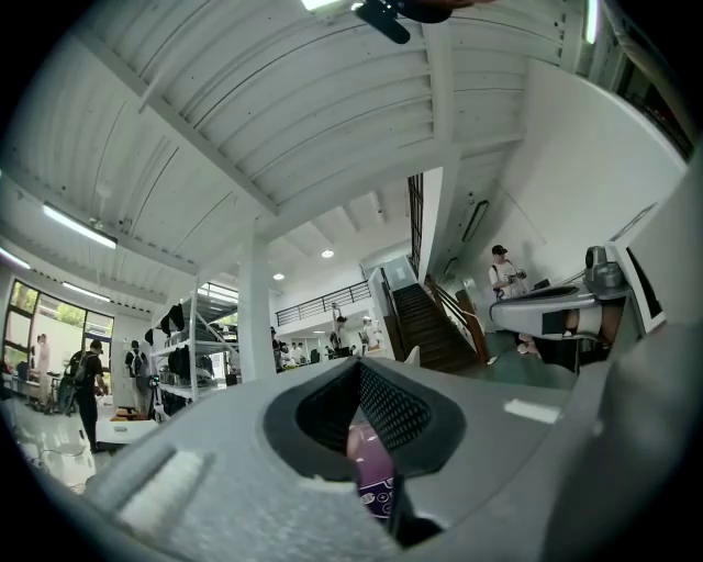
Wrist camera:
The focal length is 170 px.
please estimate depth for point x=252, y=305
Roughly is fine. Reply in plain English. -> From the lens, point x=252, y=305 is about 141 cm away.
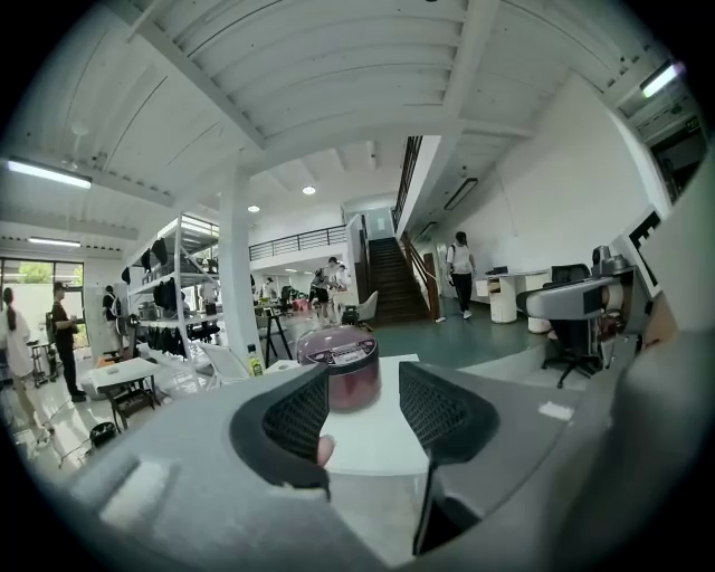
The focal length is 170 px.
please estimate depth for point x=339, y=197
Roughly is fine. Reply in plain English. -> From the lens, point x=339, y=197 is about 546 cm away.
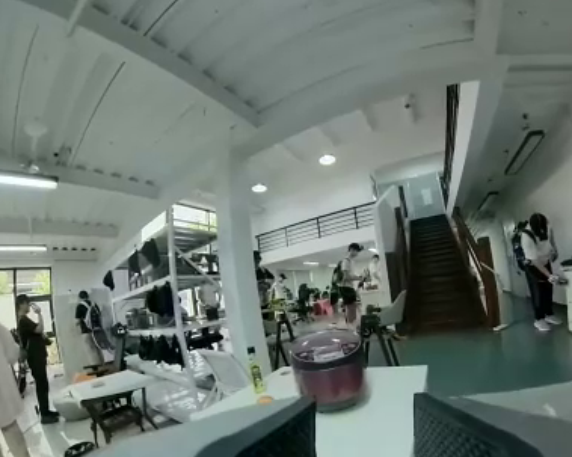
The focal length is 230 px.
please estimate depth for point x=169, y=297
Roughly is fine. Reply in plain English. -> From the lens, point x=169, y=297 is about 180 cm away.
